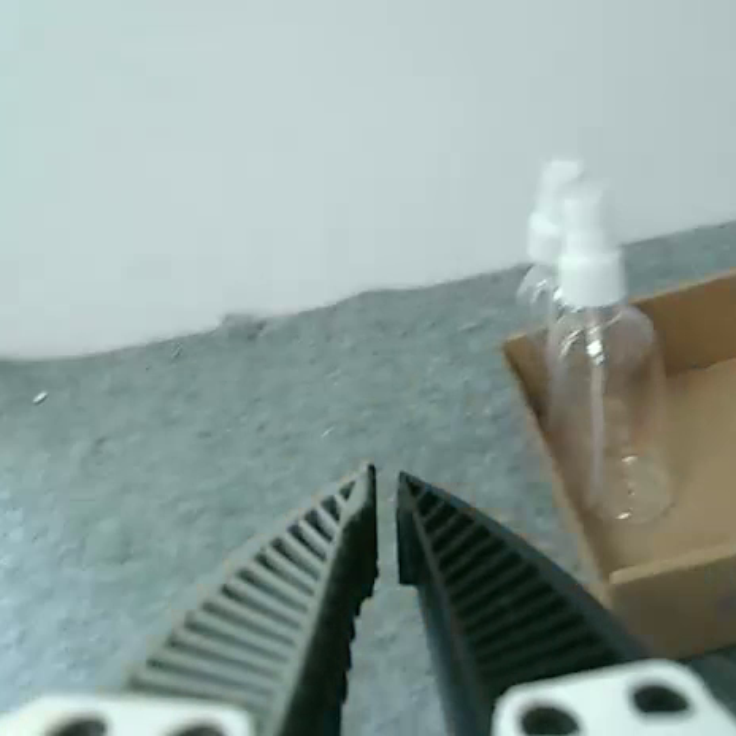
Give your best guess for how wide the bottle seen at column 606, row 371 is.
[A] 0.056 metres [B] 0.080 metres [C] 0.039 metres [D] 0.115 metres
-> [C]
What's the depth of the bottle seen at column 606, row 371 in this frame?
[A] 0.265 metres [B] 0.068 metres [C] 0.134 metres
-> [A]
